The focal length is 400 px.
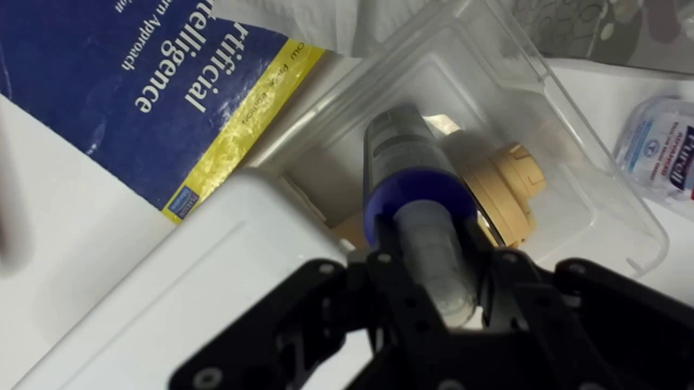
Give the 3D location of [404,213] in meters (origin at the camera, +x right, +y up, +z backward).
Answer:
(0.022, -0.007, -0.160)

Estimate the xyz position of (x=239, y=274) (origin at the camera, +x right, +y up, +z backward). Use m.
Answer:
(-0.062, -0.044, -0.225)

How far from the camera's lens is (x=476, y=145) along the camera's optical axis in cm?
32.9

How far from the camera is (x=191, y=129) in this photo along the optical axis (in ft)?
0.95

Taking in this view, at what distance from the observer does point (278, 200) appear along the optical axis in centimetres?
20.9

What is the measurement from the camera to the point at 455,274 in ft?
0.44

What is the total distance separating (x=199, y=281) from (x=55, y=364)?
0.469ft

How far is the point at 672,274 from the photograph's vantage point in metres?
0.35

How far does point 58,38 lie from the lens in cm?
27.8

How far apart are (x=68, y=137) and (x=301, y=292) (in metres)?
0.28

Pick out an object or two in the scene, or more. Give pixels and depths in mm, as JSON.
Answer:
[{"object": "pump bottle", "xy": [658, 157], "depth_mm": 276}]

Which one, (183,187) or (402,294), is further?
(183,187)

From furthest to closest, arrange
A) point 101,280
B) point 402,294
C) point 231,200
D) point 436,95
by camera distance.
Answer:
point 101,280 → point 436,95 → point 231,200 → point 402,294

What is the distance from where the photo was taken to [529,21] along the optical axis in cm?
25.8

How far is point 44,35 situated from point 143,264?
0.605 feet

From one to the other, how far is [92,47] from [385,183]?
24.5 cm

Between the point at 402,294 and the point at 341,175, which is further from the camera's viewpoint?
the point at 341,175

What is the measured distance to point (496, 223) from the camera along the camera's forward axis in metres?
0.27
